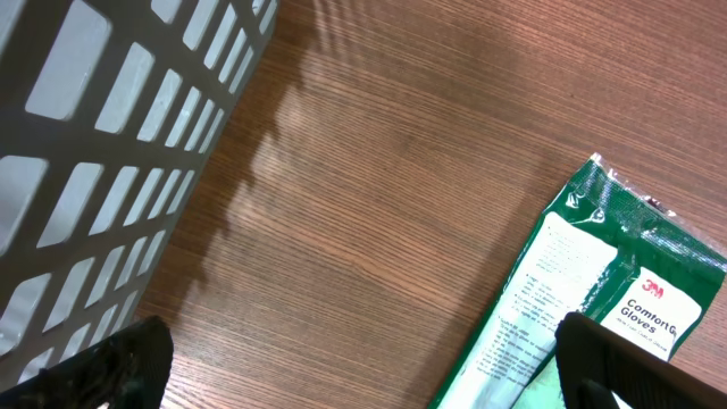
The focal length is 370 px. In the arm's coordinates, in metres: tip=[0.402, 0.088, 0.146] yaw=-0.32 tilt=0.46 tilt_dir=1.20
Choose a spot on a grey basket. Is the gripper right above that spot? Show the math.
Grey basket: pixel (127, 72)
Where the gripper would land: (356, 255)
Offset right in the picture ≈ -0.067 m
Offset up in the picture ≈ 0.071 m
Picture right, in the arm's axes = (cos(yaw), sin(yaw)) = (cos(-0.32), sin(-0.32)) = (0.949, -0.315)
Picture up, in the arm's axes = (-sin(yaw), cos(yaw)) = (0.315, 0.949)
Move = offset right * picture right + offset up * picture up = -0.067 * (0.949, -0.315) + 0.071 * (0.315, 0.949) = (-0.041, 0.088) m
Target = tip + move = (0.402, 0.088) + (-0.041, 0.088) = (0.361, 0.176) m
Distance to move = sqrt((-0.041)^2 + 0.088^2) = 0.097 m
Lined up (within 0.02 m)? 0.097 >= 0.02, so no
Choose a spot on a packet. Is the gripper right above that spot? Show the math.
Packet: pixel (615, 263)
Where the gripper would land: (356, 255)
Offset right in the picture ≈ 0.171 m
Offset up in the picture ≈ -0.001 m
Picture right, in the arm's axes = (cos(yaw), sin(yaw)) = (cos(-0.32), sin(-0.32)) = (0.949, -0.315)
Picture up, in the arm's axes = (-sin(yaw), cos(yaw)) = (0.315, 0.949)
Move = offset right * picture right + offset up * picture up = 0.171 * (0.949, -0.315) + (-0.001) * (0.315, 0.949) = (0.162, -0.055) m
Target = tip + move = (0.402, 0.088) + (0.162, -0.055) = (0.564, 0.033) m
Distance to move = sqrt(0.162^2 + (-0.055)^2) = 0.171 m
Lined up (within 0.02 m)? 0.171 >= 0.02, so no
